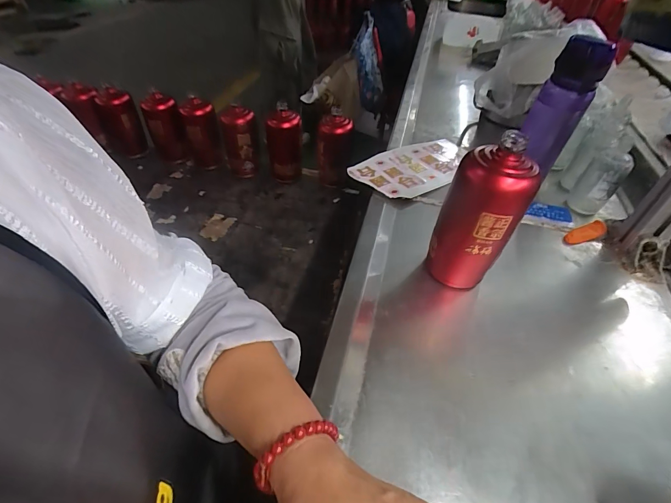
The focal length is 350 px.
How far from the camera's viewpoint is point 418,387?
1.144ft

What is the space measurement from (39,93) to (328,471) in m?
0.26

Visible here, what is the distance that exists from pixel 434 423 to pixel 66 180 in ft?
1.12

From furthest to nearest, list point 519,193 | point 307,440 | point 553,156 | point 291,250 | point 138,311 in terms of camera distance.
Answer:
point 291,250 > point 553,156 > point 519,193 > point 138,311 > point 307,440

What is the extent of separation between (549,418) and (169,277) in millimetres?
370

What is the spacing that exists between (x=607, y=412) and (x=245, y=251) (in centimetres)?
61.1

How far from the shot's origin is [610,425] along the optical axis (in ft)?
1.11

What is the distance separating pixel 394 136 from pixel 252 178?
1.239 ft

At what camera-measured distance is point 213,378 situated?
0.892 feet

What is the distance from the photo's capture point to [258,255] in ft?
2.34

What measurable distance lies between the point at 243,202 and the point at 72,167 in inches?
24.54

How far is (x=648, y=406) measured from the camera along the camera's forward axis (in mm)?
357

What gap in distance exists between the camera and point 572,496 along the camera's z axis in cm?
29.3

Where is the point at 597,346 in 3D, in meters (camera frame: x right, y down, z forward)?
(0.307, 0.111, 0.411)

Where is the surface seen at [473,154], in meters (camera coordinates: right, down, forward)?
(0.144, -0.102, 0.368)

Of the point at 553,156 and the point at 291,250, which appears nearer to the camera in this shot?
the point at 553,156

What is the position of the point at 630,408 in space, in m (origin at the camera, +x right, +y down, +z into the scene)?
(0.297, 0.158, 0.353)

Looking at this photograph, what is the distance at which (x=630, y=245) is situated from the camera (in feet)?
1.63

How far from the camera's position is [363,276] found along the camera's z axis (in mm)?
456

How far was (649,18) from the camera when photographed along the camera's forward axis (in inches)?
14.16

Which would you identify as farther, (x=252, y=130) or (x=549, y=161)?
(x=252, y=130)

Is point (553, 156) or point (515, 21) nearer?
point (553, 156)

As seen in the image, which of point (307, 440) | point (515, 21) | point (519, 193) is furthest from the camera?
point (515, 21)
